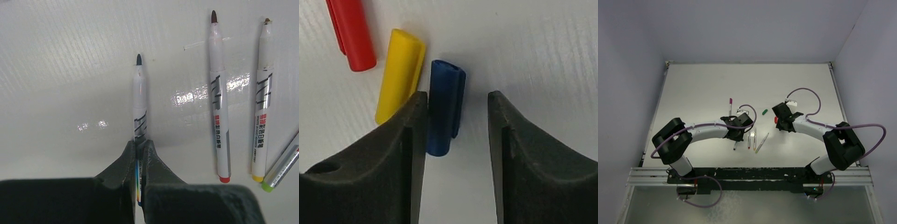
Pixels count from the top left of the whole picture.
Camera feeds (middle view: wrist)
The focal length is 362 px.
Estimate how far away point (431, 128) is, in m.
0.152
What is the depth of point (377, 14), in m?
0.146
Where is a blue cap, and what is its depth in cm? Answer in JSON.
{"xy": [447, 102], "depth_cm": 14.8}
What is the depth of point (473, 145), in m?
0.163
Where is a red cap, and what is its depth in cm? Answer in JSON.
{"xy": [348, 16], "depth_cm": 13.7}
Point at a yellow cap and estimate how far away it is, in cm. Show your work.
Pixel: (400, 73)
Edge pixels: (383, 75), (418, 82)
Apparent size = √((418 − 383)² + (82 − 75)²) = 36 px
Physical size ≈ 1.5 cm
Depth = focal length × physical size ÷ apparent size = 362 × 1.5 ÷ 36 = 15.1 cm
